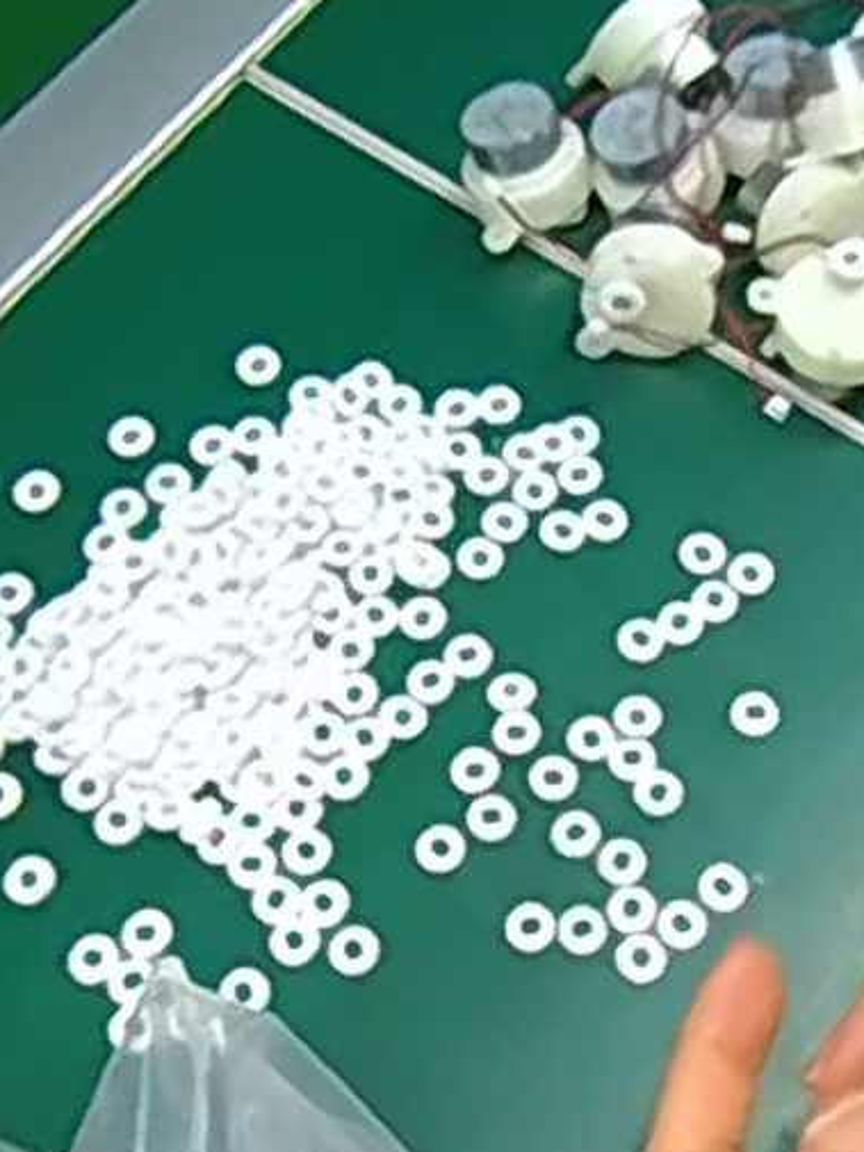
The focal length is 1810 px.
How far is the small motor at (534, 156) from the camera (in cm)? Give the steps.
Endpoints: (507, 80), (507, 253)
Physical size ≈ 4.4 cm
Size in pixels = 253 − 80 = 173 px
Depth = focal length × physical size ÷ size in pixels = 1810 × 4.4 ÷ 173 = 46.0 cm
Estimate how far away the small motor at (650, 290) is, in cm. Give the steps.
Endpoints: (580, 290), (719, 290)
Physical size ≈ 3.4 cm
Size in pixels = 719 − 580 = 139 px
Depth = focal length × physical size ÷ size in pixels = 1810 × 3.4 ÷ 139 = 44.3 cm
